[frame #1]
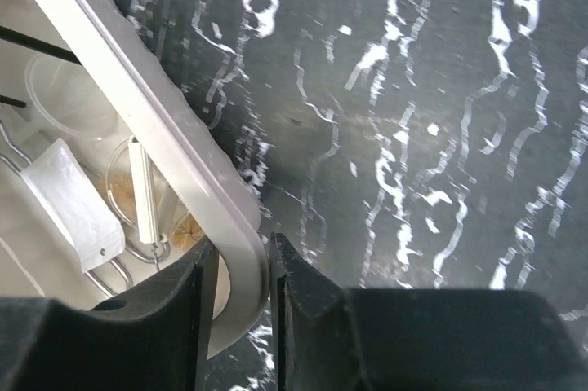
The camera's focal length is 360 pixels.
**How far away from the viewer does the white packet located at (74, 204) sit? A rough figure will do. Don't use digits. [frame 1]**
Two hundred seventy-four millimetres.

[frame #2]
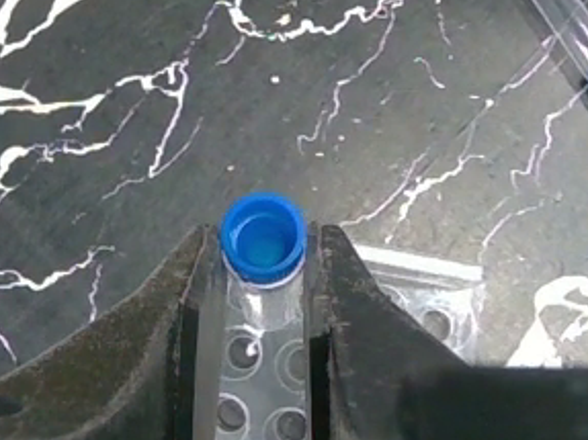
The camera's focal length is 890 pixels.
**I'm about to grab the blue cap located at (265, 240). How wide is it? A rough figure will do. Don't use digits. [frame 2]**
Thirteen millimetres.

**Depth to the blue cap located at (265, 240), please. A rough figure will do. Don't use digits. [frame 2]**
One hundred thirty-four millimetres.

